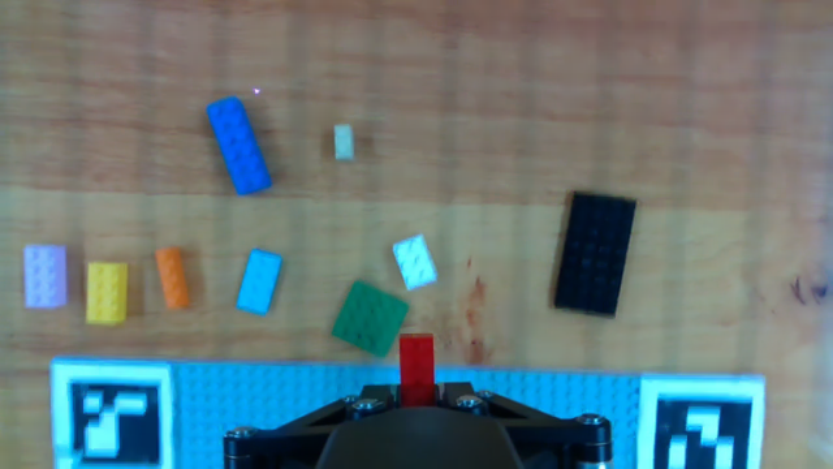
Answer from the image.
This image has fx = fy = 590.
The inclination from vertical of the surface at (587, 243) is 89 degrees.
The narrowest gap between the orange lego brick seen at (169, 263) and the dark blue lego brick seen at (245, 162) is 4.4 centimeters.
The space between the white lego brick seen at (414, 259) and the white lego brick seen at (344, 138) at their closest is 5.0 centimeters.
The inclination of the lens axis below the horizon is 87 degrees.
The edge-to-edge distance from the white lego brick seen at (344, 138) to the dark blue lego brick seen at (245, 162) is 3.6 centimeters.
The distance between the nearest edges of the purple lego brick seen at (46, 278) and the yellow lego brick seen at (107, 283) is 1.5 centimeters.
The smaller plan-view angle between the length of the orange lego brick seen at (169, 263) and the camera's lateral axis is 85 degrees.
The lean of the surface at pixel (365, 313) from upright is 88 degrees.
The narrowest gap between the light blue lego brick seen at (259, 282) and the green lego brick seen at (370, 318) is 3.6 centimeters.
